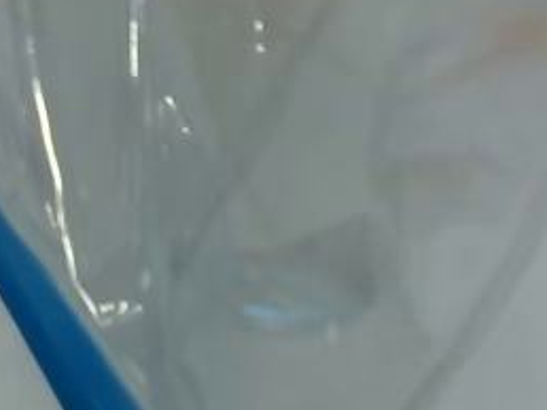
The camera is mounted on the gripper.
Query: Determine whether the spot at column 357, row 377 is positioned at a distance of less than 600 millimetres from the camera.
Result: yes
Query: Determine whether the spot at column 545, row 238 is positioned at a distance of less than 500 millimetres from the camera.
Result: yes
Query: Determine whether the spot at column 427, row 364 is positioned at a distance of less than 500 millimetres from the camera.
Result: yes
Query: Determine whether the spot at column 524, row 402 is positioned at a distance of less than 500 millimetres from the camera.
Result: yes
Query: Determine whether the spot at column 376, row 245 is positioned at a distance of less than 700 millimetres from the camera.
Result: yes
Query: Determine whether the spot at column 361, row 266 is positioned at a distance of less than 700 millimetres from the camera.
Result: yes
